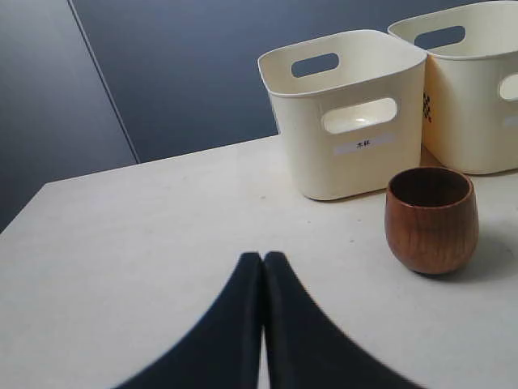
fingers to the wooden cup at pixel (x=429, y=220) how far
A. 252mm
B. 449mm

A.

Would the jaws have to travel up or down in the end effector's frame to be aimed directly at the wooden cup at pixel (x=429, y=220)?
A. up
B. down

B.

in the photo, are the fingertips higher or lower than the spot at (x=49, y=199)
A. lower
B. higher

A.

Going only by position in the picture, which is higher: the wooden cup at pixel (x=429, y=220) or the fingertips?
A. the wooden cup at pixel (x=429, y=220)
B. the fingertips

A.

